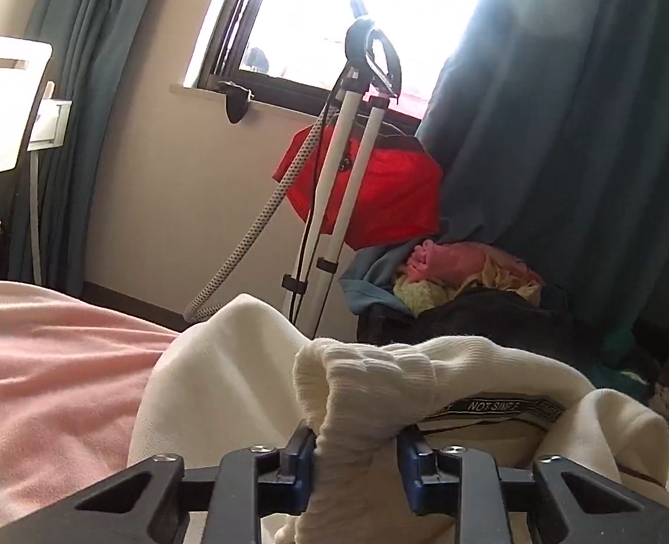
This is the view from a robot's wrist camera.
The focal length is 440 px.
**What's the camera-distance offset of the spot at (x=137, y=130) beyond the red bag at (x=385, y=189)? [inches]**
~29.2 inches.

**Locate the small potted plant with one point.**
I don't see a small potted plant.

